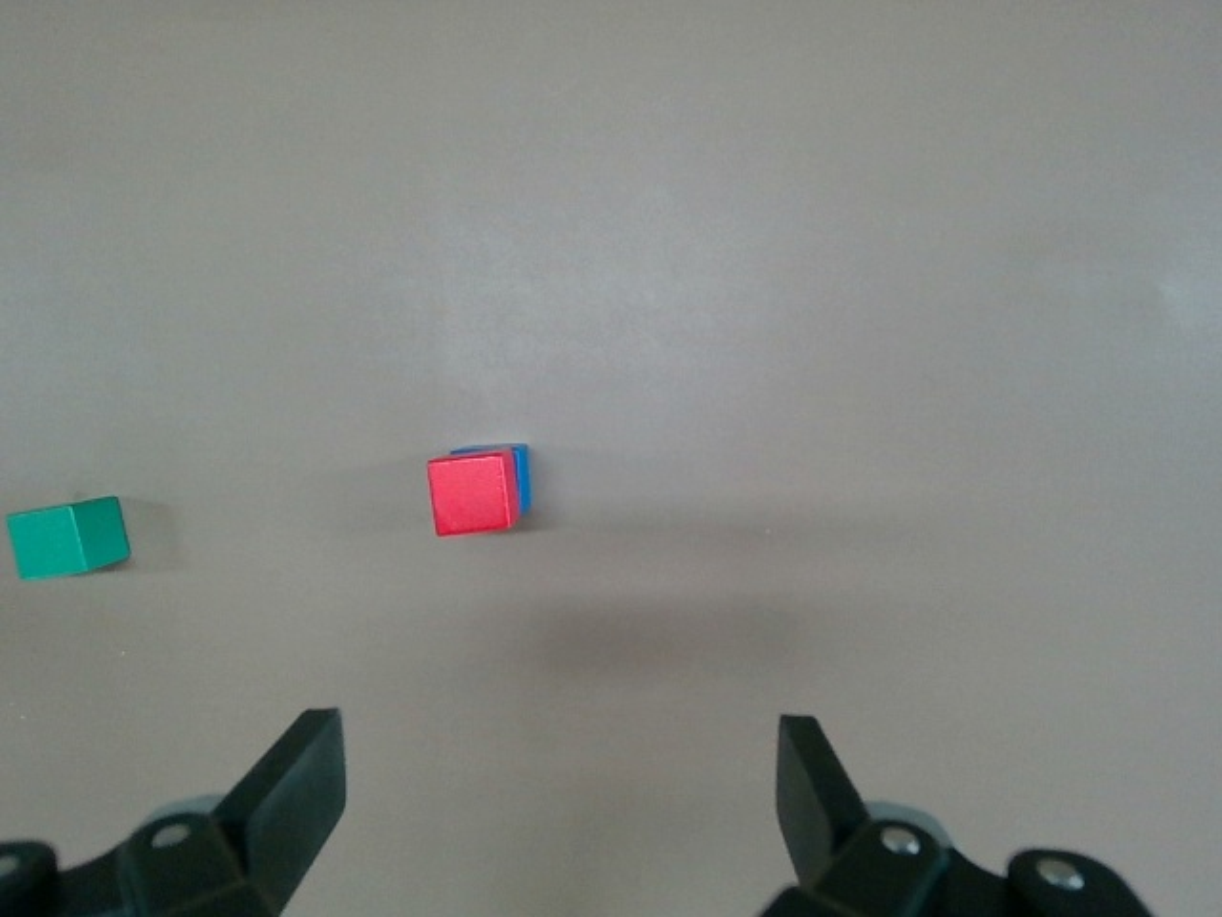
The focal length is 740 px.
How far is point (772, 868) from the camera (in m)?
0.597
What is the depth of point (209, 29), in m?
0.536
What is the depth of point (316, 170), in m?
0.545
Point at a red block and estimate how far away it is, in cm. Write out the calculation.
Location: (474, 493)
Edges: (470, 452), (479, 532)
Apparent span = sqrt((479 - 470)^2 + (532 - 452)^2) = 81 px
Actual span ≈ 5.1 cm
Distance = focal length * actual span / apparent span = 740 * 5.1 / 81 = 46.6 cm
